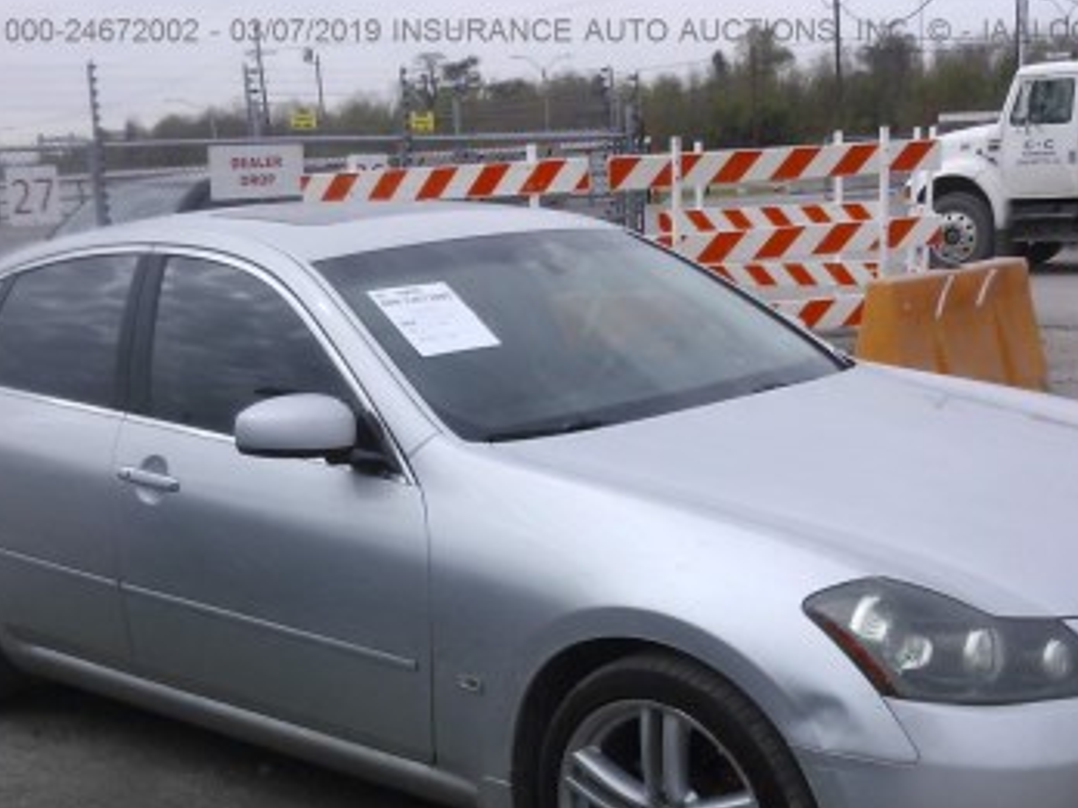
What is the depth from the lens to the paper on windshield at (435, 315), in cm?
442.2
